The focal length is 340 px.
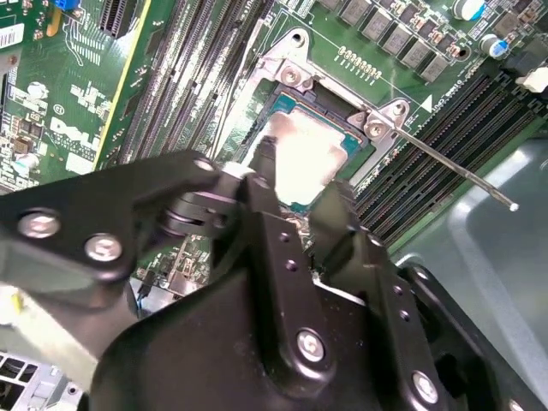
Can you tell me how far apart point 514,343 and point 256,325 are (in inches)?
4.72

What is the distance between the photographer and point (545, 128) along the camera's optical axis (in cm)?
15.8

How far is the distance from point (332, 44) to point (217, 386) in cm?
13.4

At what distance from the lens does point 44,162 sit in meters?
0.18

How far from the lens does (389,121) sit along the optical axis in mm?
156

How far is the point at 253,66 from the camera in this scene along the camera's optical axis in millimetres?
148

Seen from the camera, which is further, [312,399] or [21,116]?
[21,116]

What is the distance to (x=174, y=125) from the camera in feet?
0.54

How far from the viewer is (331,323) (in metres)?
0.08

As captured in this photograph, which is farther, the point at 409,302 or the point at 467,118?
the point at 467,118

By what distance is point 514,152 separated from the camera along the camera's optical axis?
16.9 centimetres

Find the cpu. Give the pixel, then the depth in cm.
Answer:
(308,154), 16.4 cm

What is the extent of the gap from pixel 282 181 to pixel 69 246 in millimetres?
123

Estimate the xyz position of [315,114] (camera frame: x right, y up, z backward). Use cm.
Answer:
(2.0, 4.1, -15.6)

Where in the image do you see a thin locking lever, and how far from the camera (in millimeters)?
(445,163), 123 millimeters

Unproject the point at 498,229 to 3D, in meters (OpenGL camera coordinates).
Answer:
(0.109, -0.012, -0.161)

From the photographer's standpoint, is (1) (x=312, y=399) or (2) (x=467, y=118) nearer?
(1) (x=312, y=399)

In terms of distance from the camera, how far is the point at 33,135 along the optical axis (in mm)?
173

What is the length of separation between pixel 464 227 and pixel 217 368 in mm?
165
